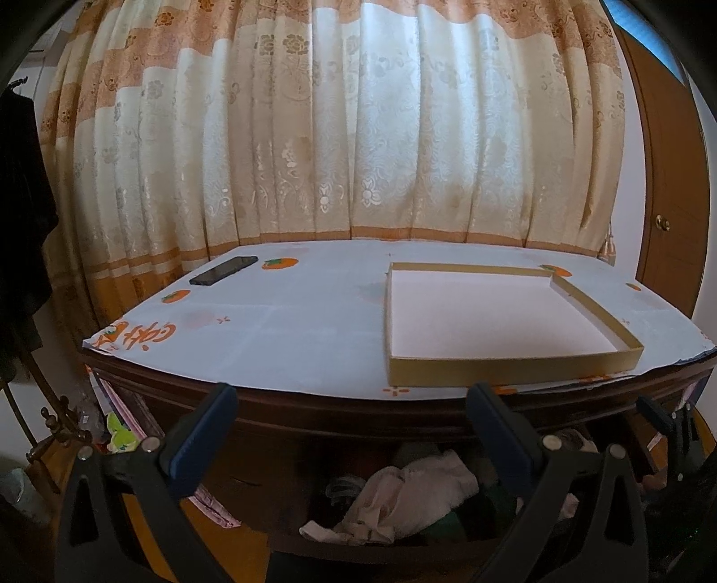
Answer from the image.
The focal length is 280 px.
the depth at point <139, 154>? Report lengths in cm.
I'd estimate 57.4cm.
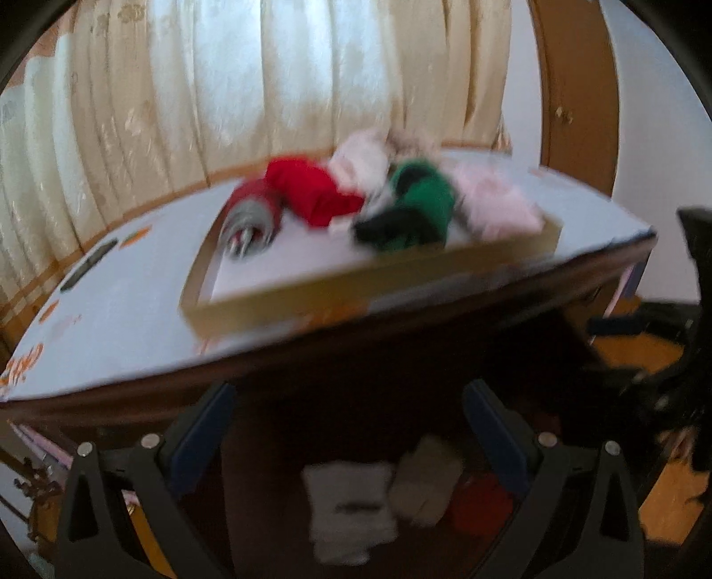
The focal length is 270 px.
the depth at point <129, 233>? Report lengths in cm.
I'd estimate 43.0cm.
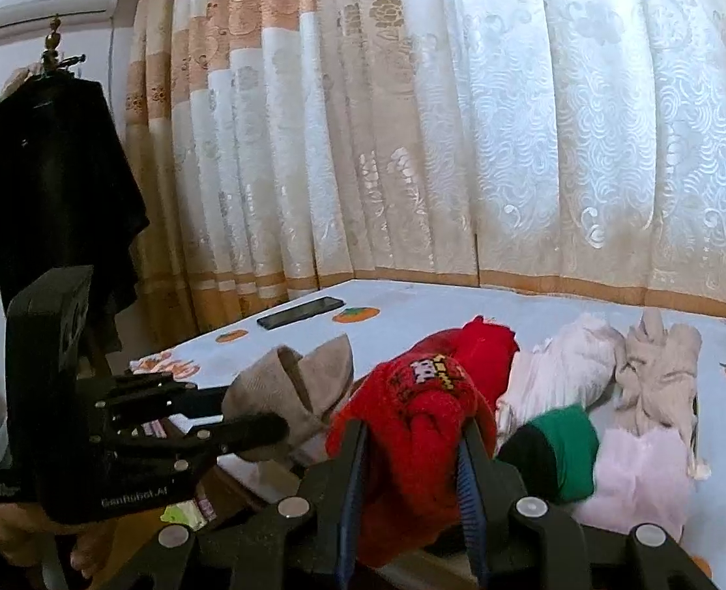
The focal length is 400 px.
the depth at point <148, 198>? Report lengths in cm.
I'd estimate 152.0cm.
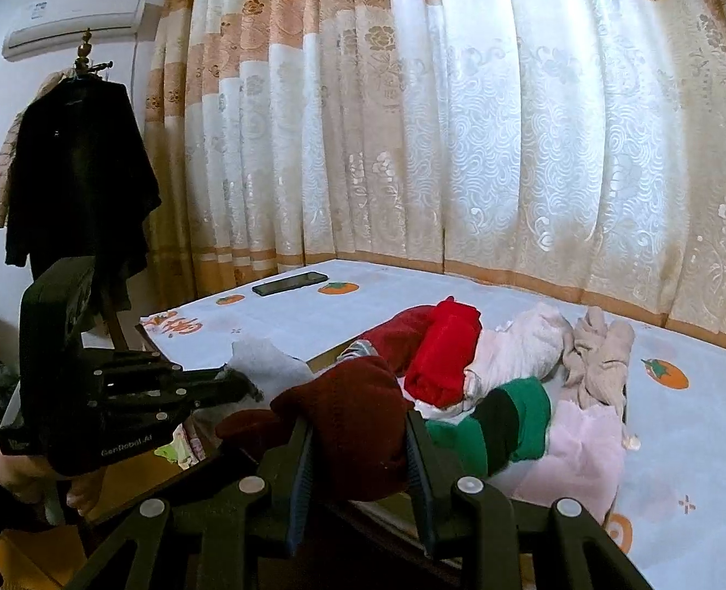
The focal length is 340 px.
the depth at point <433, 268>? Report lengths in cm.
I'd estimate 77.9cm.
